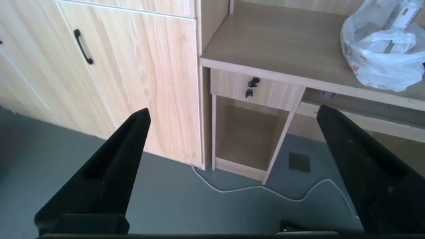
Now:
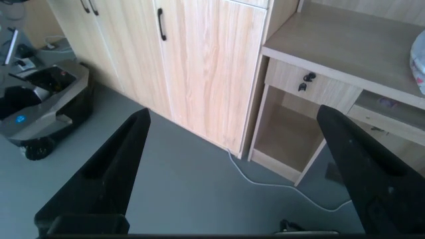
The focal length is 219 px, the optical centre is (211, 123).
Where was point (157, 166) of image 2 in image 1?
hidden
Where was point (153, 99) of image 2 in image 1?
[96, 126]
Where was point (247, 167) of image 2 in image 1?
[213, 177]
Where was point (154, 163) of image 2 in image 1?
hidden
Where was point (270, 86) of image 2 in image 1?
[217, 96]
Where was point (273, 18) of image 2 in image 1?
[204, 27]
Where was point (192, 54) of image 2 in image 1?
[127, 74]
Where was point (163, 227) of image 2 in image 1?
out of view
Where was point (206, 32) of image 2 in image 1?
[137, 50]
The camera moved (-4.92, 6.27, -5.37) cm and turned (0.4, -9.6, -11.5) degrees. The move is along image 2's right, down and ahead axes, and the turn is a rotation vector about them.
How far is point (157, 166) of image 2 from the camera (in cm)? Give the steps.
Match in image 1: hidden, so can't triangulate
Estimated depth ~ 112.0 cm
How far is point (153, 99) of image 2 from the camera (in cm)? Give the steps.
Match in image 1: (96, 126)
Lens distortion: small
Corrected for the turn = (96, 126) rotated by (-0.4, 9.6, 11.5) degrees = (141, 109)
Shift in x = 141 - 153 = -12 px
Pixels from centre = 141 - 211 = -70 px
Depth = (focal length * move right - pixels from centre * move ahead) / shift = (219 * (-4.92) - (-70) * (-5.37)) / (-12) = (-1077.48 - 375.9) / (-12) = -1453.38 / (-12) = 121.1 cm
